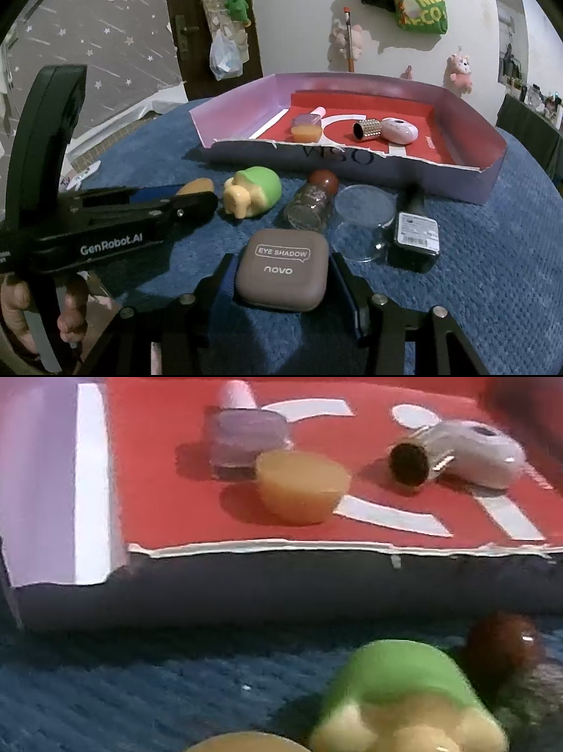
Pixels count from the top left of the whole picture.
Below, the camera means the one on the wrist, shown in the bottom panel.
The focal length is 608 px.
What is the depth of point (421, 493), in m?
0.270
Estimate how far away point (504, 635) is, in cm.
17.2
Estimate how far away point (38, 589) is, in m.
0.148
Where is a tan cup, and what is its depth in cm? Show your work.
Pixel: (299, 485)
Edge pixels: (254, 482), (345, 494)
Apparent size = √((345 − 254)² + (494 − 482)²) = 92 px
Actual size ≈ 3.5 cm
Distance = focal length × actual size ÷ apparent size = 608 × 3.5 ÷ 92 = 23.1 cm
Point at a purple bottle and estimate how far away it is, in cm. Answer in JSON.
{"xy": [243, 435], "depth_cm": 24.3}
